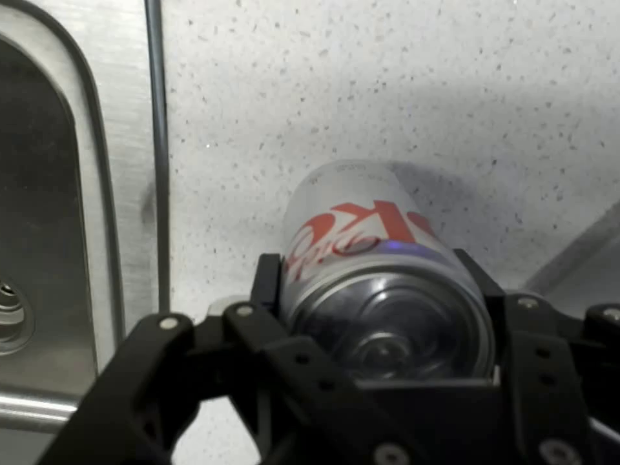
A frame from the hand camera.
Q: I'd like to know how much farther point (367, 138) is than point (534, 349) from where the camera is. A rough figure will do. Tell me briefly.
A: Something like 140 mm.
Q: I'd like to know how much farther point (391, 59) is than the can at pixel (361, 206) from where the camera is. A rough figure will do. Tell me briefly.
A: Something like 70 mm.
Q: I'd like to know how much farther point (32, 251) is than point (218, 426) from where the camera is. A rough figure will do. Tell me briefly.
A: Something like 100 mm.
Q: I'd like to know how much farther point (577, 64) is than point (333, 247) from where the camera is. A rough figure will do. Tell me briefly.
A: Something like 93 mm.
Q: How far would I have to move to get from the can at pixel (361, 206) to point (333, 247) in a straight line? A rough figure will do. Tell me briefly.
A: About 27 mm, straight-line.
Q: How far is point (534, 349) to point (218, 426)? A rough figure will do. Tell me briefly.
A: About 280 mm.
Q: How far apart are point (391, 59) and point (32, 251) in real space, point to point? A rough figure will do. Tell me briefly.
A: Around 380 mm.
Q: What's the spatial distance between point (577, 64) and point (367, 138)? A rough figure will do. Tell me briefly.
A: About 99 mm apart.
